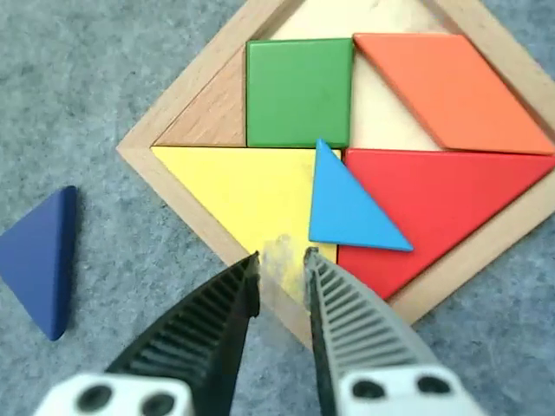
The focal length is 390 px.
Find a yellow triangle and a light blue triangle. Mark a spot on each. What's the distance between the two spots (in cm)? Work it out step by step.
Yellow triangle: pixel (235, 185), depth ≈ 14.0 cm
Light blue triangle: pixel (342, 204), depth ≈ 13.2 cm
Difference across the image ≈ 3.8 cm
Depth difference = 14.0 − 13.2 = 0.8 cm
Distance = √(difference across the image² + depth difference²) = √(3.8² + 0.8²) = 3.9 cm
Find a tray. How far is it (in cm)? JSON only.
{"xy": [186, 91], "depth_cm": 13.8}
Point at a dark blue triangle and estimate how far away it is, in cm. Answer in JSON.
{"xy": [39, 261], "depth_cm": 15.7}
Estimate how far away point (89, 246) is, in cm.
16.3
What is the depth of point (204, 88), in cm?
13.7
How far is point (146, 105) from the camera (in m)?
0.151
